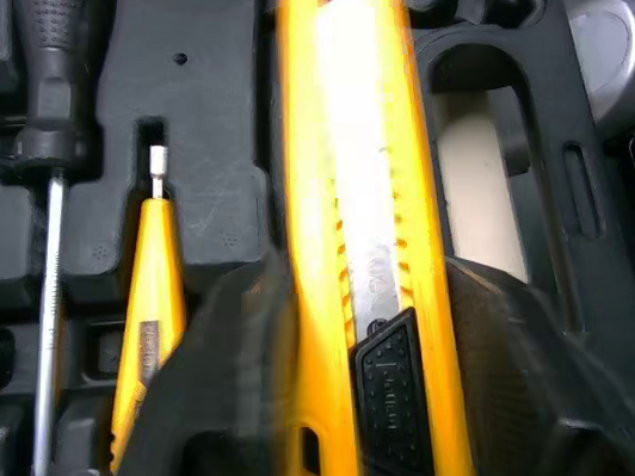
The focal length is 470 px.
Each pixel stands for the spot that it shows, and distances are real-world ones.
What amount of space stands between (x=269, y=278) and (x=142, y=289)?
0.048m

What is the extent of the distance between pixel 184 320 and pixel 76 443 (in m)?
0.035

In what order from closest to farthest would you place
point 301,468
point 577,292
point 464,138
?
point 301,468 < point 577,292 < point 464,138

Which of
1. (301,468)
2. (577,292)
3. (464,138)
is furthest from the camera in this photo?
(464,138)

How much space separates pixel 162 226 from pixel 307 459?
0.229 ft

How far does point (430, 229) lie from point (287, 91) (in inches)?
1.77

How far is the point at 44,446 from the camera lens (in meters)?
0.108

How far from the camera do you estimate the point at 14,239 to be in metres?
0.119

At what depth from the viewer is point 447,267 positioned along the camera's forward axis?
89 millimetres

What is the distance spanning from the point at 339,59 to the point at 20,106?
94 mm

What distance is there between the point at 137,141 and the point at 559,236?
10.8cm

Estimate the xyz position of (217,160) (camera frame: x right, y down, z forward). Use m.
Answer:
(-0.026, -0.020, 0.123)

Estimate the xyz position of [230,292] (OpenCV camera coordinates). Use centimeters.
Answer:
(-1.4, 0.9, 7.7)

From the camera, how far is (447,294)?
86 mm

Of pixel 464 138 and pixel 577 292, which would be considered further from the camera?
pixel 464 138

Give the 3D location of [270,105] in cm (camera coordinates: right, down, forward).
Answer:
(-1.3, -3.6, 13.0)

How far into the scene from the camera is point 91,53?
0.130 meters

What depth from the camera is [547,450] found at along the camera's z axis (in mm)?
56

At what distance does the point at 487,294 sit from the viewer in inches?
2.89

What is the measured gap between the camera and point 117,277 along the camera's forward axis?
0.386 ft

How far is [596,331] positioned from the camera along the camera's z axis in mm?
105

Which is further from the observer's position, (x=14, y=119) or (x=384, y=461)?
(x=14, y=119)

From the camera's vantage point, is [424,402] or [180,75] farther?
[180,75]
